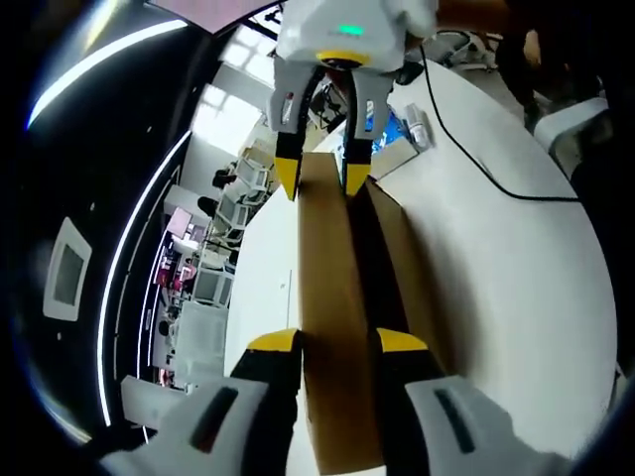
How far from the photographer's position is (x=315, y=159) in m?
0.215

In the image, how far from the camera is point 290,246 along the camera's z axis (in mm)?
573

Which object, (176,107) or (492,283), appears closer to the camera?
(492,283)

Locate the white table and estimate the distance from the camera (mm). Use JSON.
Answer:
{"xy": [496, 278], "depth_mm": 172}

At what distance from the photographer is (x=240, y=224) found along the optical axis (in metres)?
2.868

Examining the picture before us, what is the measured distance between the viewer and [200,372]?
758 mm

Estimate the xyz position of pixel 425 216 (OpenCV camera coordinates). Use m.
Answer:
(0.136, -0.035, 0.278)

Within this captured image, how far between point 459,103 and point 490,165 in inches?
6.56

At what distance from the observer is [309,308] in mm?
117

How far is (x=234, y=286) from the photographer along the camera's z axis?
0.907 metres

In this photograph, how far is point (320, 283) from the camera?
0.127m

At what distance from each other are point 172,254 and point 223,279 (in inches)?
50.18

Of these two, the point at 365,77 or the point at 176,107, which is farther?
the point at 176,107

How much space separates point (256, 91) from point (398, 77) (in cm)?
454.8

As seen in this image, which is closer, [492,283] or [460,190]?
[492,283]

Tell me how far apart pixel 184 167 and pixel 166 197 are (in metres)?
1.013

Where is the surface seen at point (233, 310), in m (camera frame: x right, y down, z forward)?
(-0.422, 0.304, 0.809)

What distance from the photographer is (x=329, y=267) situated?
134mm

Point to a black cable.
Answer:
(473, 160)

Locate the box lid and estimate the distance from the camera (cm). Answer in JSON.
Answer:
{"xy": [332, 327], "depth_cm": 10.9}
